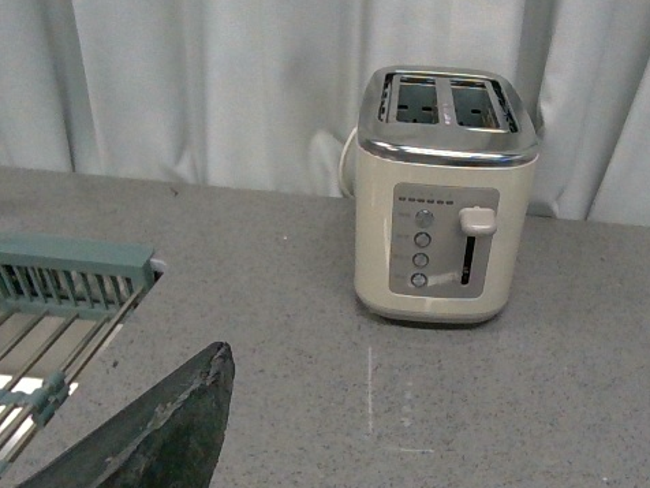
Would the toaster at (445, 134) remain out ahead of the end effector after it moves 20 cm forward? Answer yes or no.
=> Yes.
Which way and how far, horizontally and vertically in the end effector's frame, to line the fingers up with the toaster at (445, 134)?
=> Right by 2.4 cm, down by 6.2 cm.
